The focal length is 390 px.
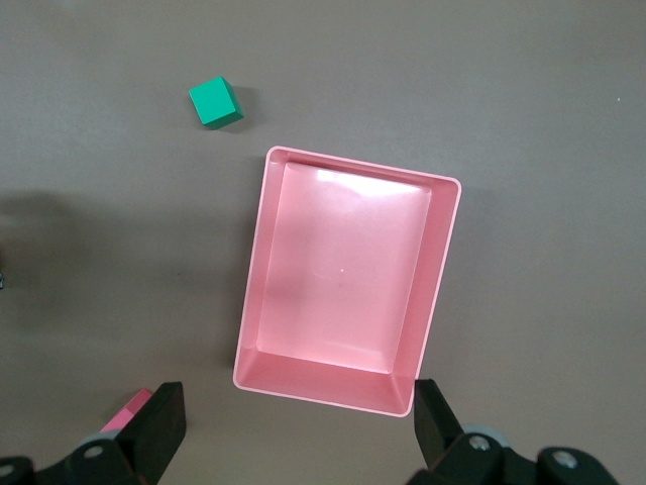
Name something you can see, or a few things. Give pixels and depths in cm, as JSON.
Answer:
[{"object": "pink bin", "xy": [257, 304], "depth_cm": 57.6}]

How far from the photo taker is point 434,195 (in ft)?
1.841

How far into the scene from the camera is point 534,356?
608 mm

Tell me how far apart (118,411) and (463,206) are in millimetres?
644

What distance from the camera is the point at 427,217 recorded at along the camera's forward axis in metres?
0.576

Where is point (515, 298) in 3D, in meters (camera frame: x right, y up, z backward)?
(0.291, -0.084, -0.596)

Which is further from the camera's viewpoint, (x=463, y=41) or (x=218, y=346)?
(x=218, y=346)

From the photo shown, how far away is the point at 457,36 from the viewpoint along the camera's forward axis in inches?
21.45

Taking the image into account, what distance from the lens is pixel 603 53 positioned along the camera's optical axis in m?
0.542

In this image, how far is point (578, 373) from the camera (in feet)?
2.002

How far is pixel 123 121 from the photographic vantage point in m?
0.574

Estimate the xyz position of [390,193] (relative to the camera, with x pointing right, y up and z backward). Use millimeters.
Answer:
(96, 75, -577)

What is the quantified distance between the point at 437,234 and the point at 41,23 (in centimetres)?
63.6

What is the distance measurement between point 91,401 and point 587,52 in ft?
3.044

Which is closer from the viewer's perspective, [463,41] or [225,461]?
[463,41]

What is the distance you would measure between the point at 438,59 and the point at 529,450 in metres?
0.628

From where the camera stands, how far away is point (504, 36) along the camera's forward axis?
1.781 feet

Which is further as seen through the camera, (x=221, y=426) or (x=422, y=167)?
(x=221, y=426)
